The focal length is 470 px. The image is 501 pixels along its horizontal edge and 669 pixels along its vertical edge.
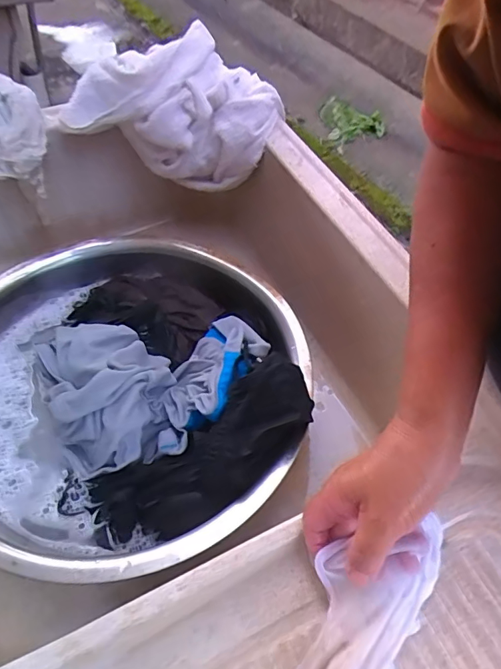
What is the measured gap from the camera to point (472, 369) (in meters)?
0.308

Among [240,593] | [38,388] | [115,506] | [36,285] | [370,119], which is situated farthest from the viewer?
[370,119]

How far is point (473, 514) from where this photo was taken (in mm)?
374

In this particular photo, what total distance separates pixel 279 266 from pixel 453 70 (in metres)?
0.410

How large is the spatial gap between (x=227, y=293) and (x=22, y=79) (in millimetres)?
1201

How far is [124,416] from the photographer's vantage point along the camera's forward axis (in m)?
0.459

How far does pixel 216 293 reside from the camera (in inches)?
23.79

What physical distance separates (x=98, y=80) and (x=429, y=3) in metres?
2.373

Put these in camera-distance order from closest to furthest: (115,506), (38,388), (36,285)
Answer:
(115,506) < (38,388) < (36,285)

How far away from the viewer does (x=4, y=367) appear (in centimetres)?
53.8

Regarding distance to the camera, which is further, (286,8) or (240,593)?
(286,8)

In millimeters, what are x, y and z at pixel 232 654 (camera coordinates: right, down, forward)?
(-14, 248, 355)

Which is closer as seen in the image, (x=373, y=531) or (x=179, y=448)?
(x=373, y=531)

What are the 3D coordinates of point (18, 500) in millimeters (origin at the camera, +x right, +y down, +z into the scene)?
(-232, 166, 457)

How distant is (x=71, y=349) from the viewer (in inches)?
19.90

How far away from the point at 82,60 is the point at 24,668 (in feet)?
7.747

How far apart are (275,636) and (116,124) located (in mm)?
556

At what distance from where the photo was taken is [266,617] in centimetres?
36.5

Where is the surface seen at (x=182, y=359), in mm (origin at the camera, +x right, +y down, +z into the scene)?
(-82, 31, 563)

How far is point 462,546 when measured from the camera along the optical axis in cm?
36.2

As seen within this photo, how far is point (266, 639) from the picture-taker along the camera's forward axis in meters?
0.357

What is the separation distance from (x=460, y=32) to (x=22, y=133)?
1.551 ft

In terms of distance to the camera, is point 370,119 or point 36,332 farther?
point 370,119
